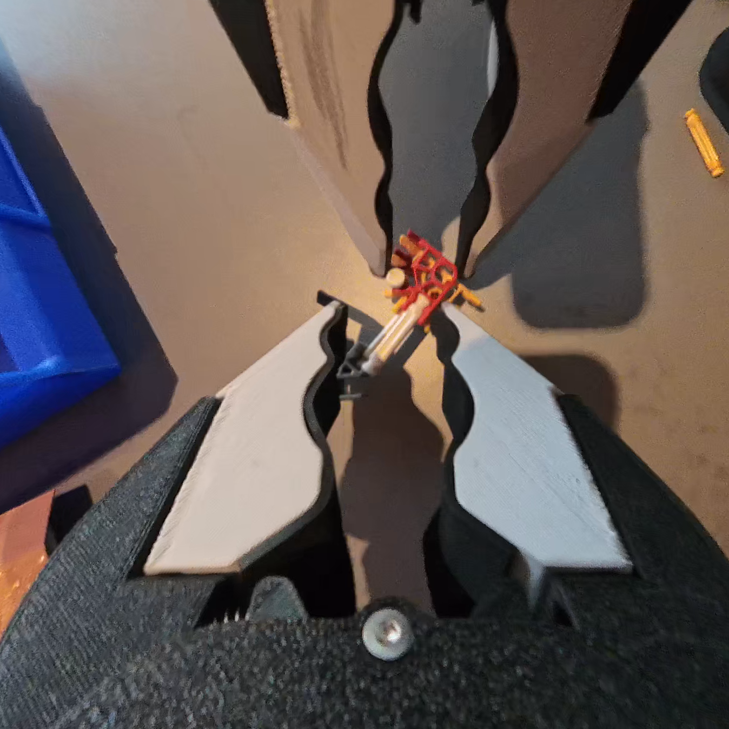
Relative to the camera, the spot at pixel (445,532) sits at a depth of 76 millimeters.
Relative to the camera, the spot at pixel (429,464) sits at a depth of 175 millimeters.
Relative to the camera, the spot at pixel (65,501) sits at a depth of 213 millimeters.
Relative to the camera, the spot at pixel (533,259) sits at a depth of 164 millimeters.
Relative to the camera, the spot at pixel (170,93) sits at a depth of 198 millimeters.
Relative to the camera, the spot at pixel (41,417) sits at a depth of 200 millimeters.
The z-distance from the camera to the spot at pixel (28,219) is 170 millimeters.
